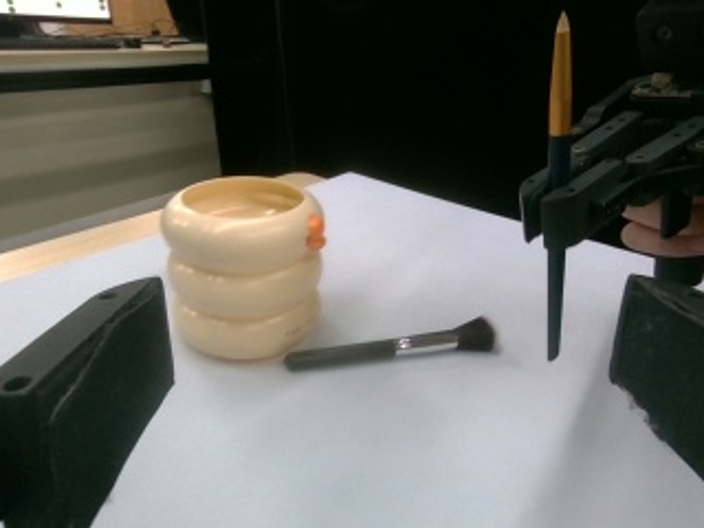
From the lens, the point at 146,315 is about 7.8 centimeters away.
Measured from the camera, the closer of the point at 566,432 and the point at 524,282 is the point at 566,432.
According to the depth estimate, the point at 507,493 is 23.8 centimeters from the camera.
